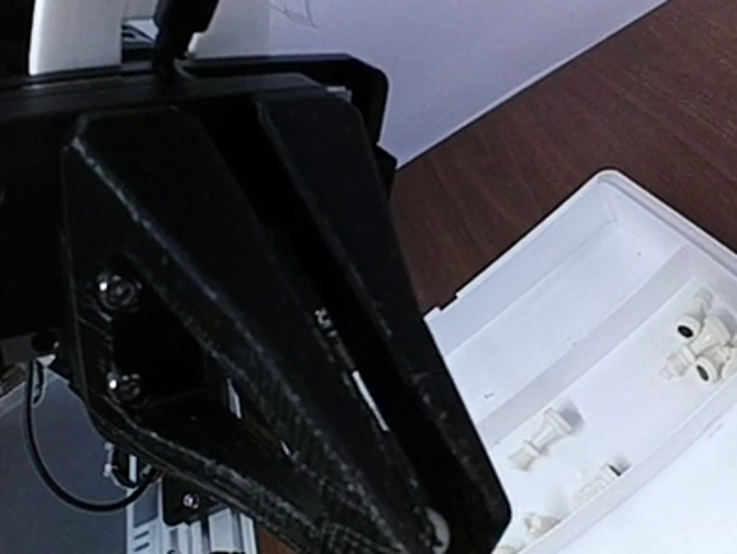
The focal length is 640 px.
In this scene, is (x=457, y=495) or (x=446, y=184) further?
(x=446, y=184)

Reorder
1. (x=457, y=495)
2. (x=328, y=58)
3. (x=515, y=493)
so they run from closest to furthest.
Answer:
(x=457, y=495)
(x=328, y=58)
(x=515, y=493)

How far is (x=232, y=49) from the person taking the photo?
123 mm

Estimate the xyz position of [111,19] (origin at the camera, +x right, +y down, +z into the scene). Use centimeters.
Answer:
(-4.7, -4.7, 10.4)

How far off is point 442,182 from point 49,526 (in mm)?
491

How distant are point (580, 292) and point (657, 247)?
58mm

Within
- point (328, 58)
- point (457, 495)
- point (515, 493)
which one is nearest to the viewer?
point (457, 495)

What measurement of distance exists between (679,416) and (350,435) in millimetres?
305

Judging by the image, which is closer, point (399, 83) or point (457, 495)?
point (457, 495)

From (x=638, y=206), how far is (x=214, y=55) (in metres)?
0.321

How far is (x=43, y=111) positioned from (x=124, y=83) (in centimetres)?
1.8

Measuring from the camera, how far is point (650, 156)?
17.28 inches

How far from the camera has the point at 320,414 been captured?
2.92 inches

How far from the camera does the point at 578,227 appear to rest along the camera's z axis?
411 mm

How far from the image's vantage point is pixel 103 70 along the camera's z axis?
107 mm

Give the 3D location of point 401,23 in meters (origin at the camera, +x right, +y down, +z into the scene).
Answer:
(0.031, -0.227, 0.540)

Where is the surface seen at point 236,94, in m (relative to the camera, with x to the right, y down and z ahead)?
(-0.022, -0.030, 0.102)

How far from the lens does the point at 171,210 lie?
83mm

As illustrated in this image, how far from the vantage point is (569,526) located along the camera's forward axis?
0.987 ft

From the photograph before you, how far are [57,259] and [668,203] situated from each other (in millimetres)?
406

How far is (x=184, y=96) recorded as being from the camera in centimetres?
9.7

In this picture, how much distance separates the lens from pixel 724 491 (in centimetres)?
28.0

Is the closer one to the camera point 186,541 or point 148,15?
point 148,15
